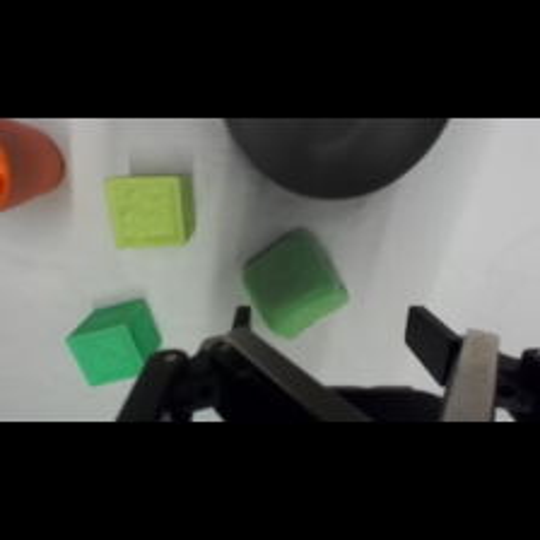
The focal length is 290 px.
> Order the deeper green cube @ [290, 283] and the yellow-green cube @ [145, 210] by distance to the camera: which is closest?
The yellow-green cube
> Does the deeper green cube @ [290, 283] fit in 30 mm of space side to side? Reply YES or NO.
NO
